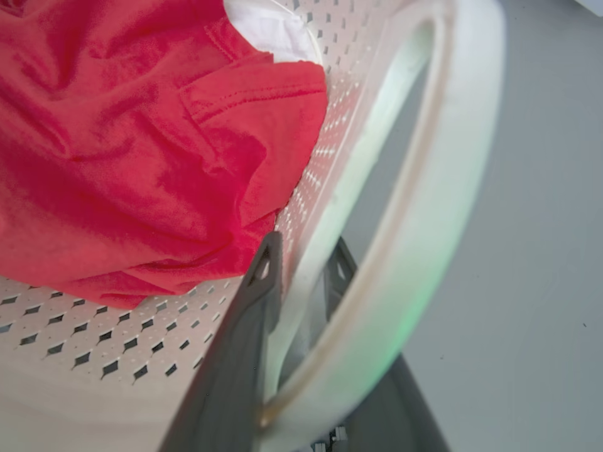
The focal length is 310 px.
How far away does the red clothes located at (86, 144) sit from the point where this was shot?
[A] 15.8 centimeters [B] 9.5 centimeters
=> [A] 15.8 centimeters
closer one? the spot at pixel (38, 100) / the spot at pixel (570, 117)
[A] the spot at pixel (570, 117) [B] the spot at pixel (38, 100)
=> [B] the spot at pixel (38, 100)
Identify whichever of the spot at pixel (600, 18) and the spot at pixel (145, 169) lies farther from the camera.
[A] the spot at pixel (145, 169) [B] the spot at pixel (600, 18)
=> [B] the spot at pixel (600, 18)
